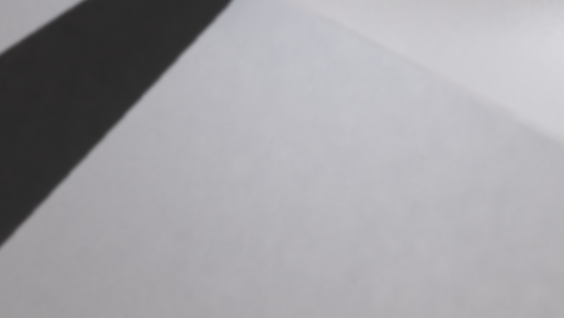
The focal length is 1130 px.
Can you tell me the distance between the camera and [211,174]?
1.291m

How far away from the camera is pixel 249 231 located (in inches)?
51.50

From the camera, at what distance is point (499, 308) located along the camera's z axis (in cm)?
129.2

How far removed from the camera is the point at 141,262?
4.407ft

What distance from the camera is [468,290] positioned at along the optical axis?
1291 millimetres
